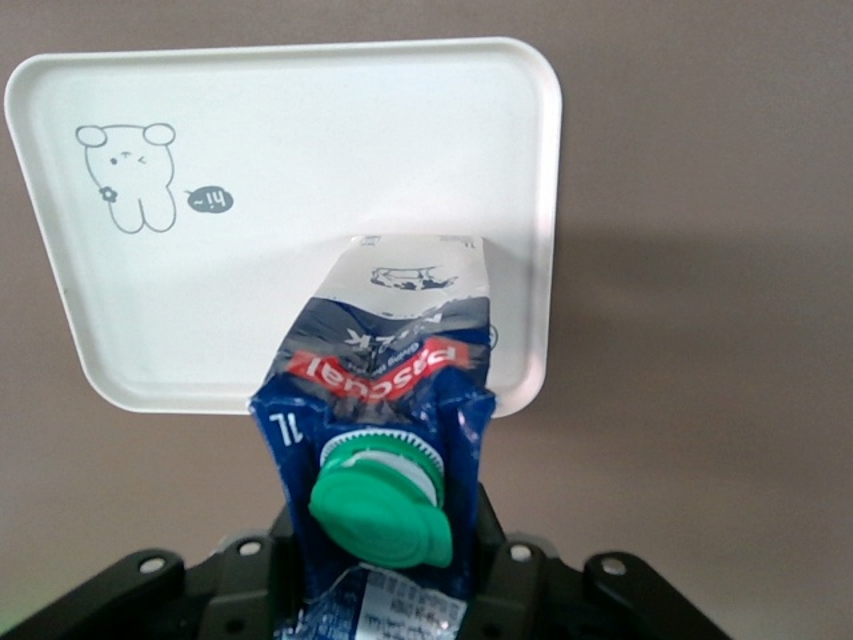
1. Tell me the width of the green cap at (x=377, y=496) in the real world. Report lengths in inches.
Around 1.2 in, I'd say.
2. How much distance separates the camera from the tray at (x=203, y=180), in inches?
Roughly 12.0 in.
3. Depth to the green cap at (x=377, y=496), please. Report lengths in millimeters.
Depth: 116 mm.
